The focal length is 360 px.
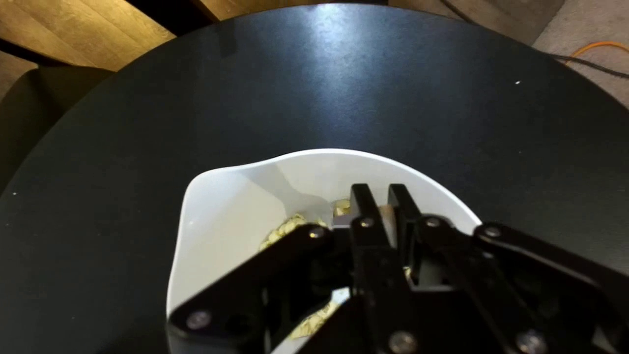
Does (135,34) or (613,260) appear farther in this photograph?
(135,34)

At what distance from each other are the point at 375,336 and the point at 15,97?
1.179m

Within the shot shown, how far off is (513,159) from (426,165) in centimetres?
10.2

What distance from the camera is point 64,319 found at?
1.657ft

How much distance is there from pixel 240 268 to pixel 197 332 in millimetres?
25

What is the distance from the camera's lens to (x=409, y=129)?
0.448 metres

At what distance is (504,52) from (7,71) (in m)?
1.917

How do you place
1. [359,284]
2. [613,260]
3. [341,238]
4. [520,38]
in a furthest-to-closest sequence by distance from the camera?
[520,38], [613,260], [341,238], [359,284]

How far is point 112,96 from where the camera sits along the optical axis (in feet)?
1.642

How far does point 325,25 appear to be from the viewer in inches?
18.25

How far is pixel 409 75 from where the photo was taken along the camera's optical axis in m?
0.450

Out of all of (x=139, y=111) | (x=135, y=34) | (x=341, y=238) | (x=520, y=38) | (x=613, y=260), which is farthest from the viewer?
(x=135, y=34)

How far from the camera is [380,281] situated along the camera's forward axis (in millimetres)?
91

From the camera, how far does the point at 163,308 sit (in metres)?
0.487

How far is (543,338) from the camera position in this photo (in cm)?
7.0

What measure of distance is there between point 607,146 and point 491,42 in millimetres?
180

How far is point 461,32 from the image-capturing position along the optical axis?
443 millimetres

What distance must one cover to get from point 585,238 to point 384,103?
0.282 meters

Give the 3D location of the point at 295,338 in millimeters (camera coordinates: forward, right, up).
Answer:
(113, -7, -51)

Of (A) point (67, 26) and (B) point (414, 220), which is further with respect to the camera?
(A) point (67, 26)

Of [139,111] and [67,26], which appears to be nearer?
[139,111]

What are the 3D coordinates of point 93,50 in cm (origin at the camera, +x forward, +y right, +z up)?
(148.4, -92.0, 52.2)

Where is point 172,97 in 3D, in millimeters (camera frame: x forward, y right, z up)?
(489, -196, 109)
